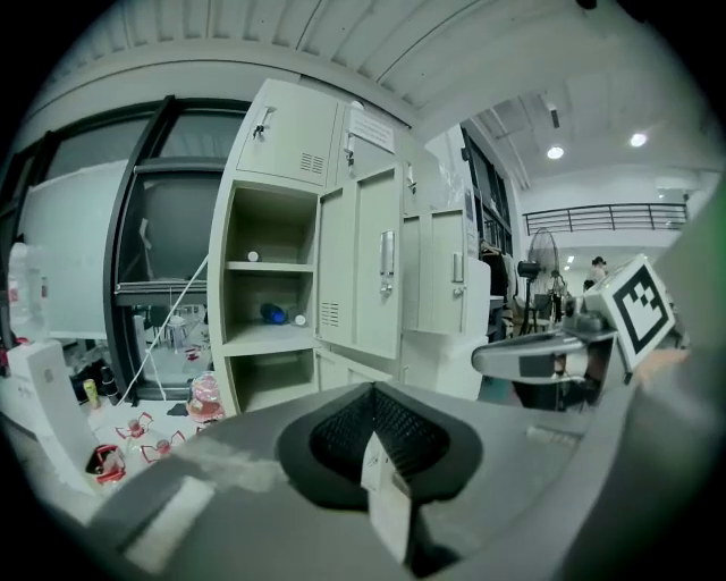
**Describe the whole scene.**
A gripper with dark textured fingers is in the foreground, facing a pale metal locker cabinet with some of its doors open. Dark-framed windows and some red and white items on the floor are to the left. To the right, a bright indoor space has ceiling lights, a fan and an upper railing.

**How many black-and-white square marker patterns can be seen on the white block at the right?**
One

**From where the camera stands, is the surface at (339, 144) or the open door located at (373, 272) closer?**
open door located at (373, 272)

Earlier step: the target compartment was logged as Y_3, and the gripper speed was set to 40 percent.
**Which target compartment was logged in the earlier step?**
Y_3

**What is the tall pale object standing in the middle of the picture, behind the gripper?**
A metal locker cabinet

